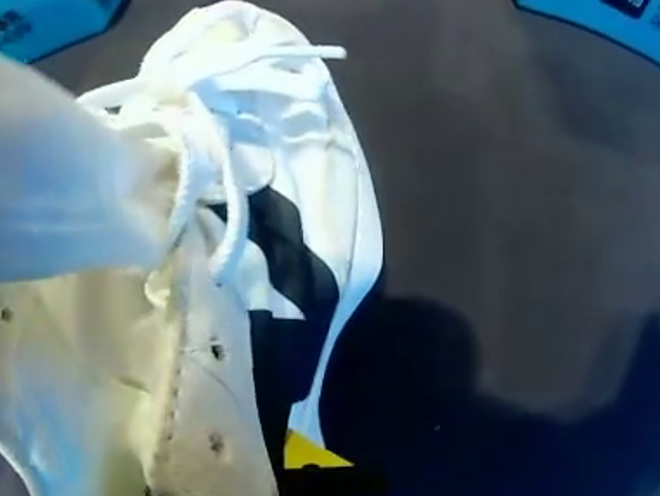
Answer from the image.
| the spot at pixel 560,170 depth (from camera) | 21.0 cm |
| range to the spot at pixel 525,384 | 17.8 cm |
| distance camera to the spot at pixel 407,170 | 21.6 cm |
